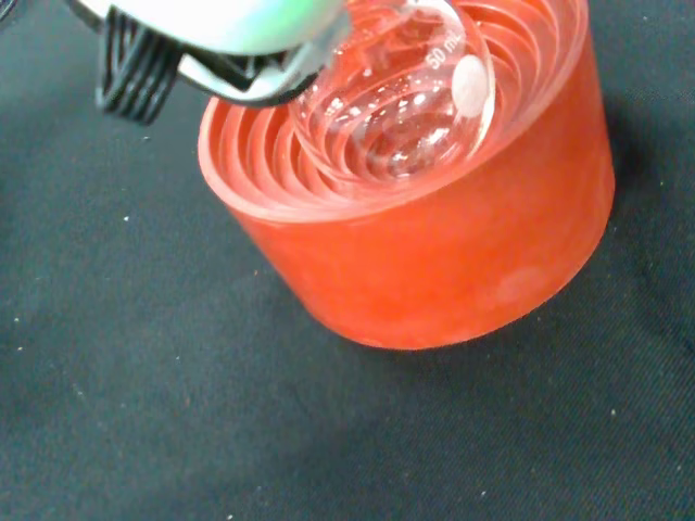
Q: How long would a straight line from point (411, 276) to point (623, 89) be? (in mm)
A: 96 millimeters.
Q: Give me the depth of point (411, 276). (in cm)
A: 13.9 centimeters.
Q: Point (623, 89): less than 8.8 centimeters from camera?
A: Nope.
